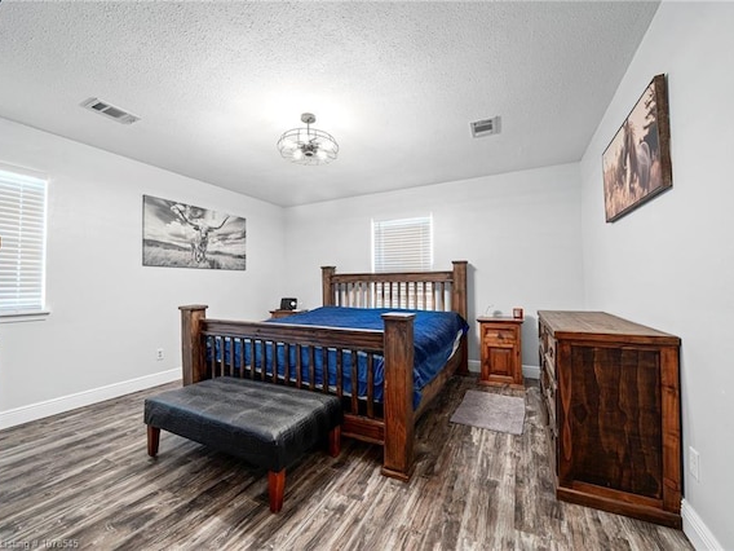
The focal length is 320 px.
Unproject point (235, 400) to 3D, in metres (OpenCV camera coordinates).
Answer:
(-0.84, 0.79, 2.00)

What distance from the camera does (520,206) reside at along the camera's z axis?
396cm

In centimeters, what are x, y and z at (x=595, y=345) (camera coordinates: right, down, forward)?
(117, 36, 163)

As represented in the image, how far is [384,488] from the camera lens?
1.80m

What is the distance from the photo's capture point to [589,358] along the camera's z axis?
1.64 meters

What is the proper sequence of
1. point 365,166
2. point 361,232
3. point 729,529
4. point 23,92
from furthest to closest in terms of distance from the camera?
point 361,232
point 365,166
point 23,92
point 729,529

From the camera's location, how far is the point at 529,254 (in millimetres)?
3919

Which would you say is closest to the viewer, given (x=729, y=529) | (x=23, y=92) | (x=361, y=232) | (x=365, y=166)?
(x=729, y=529)

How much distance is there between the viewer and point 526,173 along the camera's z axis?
12.9 feet

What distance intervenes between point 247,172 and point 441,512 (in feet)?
12.6

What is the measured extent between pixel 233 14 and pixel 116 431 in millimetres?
3032

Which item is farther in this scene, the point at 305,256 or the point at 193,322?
the point at 305,256

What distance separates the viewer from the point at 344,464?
2042mm

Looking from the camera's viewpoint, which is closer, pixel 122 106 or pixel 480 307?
pixel 122 106

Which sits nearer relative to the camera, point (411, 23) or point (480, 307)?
point (411, 23)

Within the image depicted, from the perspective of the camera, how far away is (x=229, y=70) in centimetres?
200

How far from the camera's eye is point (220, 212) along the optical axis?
446 cm

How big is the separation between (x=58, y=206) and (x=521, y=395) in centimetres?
483

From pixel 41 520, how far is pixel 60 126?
297cm

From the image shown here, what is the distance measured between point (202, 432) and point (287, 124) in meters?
2.38

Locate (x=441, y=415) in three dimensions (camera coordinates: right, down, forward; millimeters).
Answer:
(651, 1233, 2782)

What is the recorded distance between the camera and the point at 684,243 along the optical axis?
1.44 metres

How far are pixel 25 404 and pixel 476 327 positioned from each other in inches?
181
